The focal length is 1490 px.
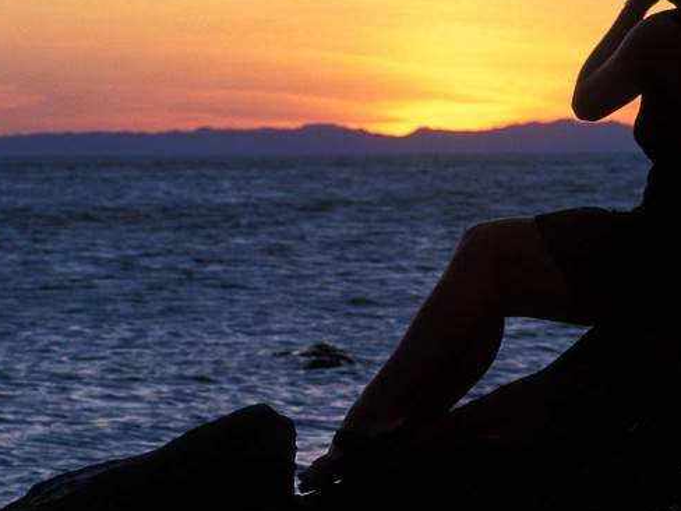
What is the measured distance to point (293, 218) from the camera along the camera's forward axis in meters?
77.9

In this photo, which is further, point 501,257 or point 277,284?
point 277,284

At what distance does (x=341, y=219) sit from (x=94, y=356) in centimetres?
5329

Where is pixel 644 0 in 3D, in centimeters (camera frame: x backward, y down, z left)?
(-657, -114, -136)

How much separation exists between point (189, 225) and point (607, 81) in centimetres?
6592

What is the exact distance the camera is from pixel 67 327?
28.4 meters

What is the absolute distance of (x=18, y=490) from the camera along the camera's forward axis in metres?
14.2

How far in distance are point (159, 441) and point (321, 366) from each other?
5.86 metres

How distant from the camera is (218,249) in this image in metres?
54.1

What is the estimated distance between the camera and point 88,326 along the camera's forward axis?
28.5 m

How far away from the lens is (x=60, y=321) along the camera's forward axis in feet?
96.7

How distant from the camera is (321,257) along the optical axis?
47510 mm

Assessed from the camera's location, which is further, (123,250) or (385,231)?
(385,231)

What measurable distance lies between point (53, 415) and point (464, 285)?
1201cm

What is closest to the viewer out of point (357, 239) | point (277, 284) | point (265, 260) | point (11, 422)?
point (11, 422)

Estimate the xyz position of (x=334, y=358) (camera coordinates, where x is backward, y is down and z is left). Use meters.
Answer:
(-22.37, 1.52, 0.09)

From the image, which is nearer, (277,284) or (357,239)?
(277,284)

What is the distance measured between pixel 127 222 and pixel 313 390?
2198 inches

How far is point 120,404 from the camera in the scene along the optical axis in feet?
61.5

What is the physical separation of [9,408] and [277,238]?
139 ft

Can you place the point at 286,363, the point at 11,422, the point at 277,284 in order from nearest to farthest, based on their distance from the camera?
the point at 11,422
the point at 286,363
the point at 277,284

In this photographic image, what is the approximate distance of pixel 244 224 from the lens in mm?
73939

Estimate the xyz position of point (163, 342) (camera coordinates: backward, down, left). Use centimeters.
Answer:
(-2532, 145, 293)
